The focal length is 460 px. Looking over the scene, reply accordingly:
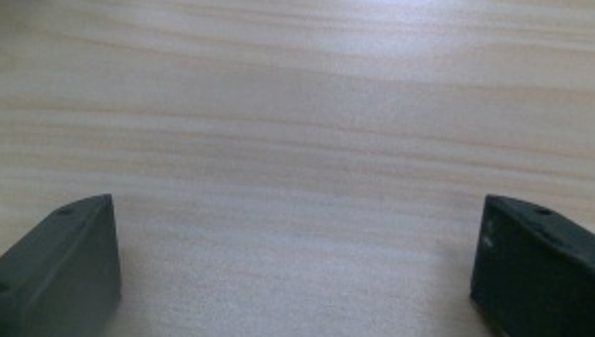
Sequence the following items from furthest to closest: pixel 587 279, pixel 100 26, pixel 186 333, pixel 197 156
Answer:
pixel 100 26 → pixel 197 156 → pixel 186 333 → pixel 587 279

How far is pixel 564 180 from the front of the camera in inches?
5.02

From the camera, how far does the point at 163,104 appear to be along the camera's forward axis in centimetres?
13.1

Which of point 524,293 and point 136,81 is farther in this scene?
point 136,81

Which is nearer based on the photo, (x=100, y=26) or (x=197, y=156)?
(x=197, y=156)

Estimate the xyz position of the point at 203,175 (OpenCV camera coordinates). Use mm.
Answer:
(-25, 2, 119)

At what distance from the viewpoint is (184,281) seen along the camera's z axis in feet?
0.343

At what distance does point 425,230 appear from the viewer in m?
0.116

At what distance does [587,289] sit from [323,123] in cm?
7.8

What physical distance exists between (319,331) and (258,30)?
0.095m

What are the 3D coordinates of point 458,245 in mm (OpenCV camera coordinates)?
(39, 19, 115)

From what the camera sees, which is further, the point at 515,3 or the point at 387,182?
the point at 515,3

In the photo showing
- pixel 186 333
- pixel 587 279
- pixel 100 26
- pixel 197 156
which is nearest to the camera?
pixel 587 279

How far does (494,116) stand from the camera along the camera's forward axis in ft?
0.448

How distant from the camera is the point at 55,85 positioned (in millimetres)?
131

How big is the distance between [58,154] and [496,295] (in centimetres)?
11.1

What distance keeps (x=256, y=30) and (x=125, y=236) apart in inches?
3.06

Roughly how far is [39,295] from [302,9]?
124 millimetres

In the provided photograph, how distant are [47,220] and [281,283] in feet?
0.175

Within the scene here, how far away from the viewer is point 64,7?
148 millimetres

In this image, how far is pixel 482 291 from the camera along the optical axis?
0.093m

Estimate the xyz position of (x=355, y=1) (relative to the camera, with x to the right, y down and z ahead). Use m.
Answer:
(0.019, -0.056, 0.158)

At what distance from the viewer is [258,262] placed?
0.109m
